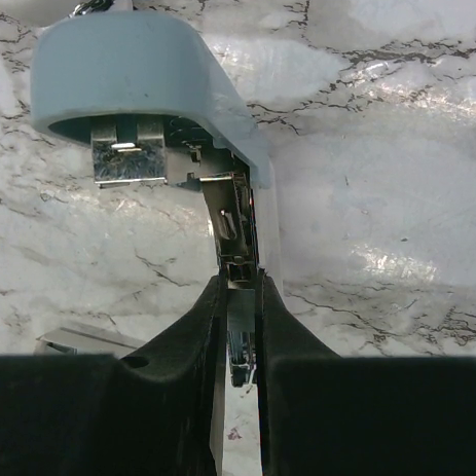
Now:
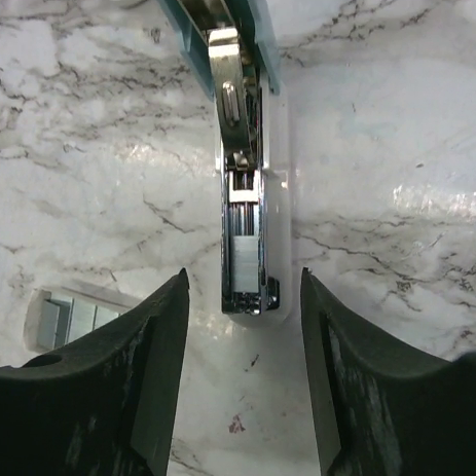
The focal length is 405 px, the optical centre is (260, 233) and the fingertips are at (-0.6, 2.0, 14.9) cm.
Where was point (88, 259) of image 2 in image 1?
[85, 304]
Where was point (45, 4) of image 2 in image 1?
out of view
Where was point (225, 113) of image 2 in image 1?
[222, 233]
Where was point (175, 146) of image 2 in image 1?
[164, 204]
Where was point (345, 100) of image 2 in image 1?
[339, 172]
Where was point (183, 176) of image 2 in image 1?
[175, 234]
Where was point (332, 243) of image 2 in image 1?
[319, 301]
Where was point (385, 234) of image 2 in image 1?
[367, 297]
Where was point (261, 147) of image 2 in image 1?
[256, 245]
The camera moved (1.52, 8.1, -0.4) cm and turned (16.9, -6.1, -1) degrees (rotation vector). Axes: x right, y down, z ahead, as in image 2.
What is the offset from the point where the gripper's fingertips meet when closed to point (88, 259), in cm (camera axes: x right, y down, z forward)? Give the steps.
Same point in image 1: (85, 304)
Lens distortion: small
With the camera's turn undone = (85, 304) rotated by (-16.9, 6.1, 1) degrees = (117, 429)
Disparity in y = 429 - 259 = 170 px
Pixels from centre = 429 - 233 = 196 px
Depth = (focal length · move down - pixels from centre · move ahead) / disparity = (405 · 8.1 - 196 · (-0.4)) / 170 = (3280.5 - (-78.4)) / 170 = 3358.9 / 170 = 19.8 cm
Right of the camera = (x - centre x) · depth / focal length = (88 - 260) · 19.8 / 405 = -8.4 cm
Down from the camera = (y - centre y) · depth / focal length = (259 - 233) · 19.8 / 405 = 1.3 cm
From the fingertips = (right, down, depth) - fingertips = (-8.4, 1.3, 19.8) - (-0.6, 2.0, 14.9) = (-7.8, -0.7, 4.9) cm
Between the fingers? no
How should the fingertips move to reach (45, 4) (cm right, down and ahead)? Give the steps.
Same point in image 1: out of view, so can't triangulate
Depth ≈ 20.2 cm
Right of the camera ≈ -10.9 cm
Down from the camera ≈ -11.6 cm
From the fingertips = (right, down, depth) - fingertips = (-10.9, -11.6, 20.2) - (-0.6, 2.0, 14.9) = (-10.3, -13.6, 5.3) cm
Between the fingers? no
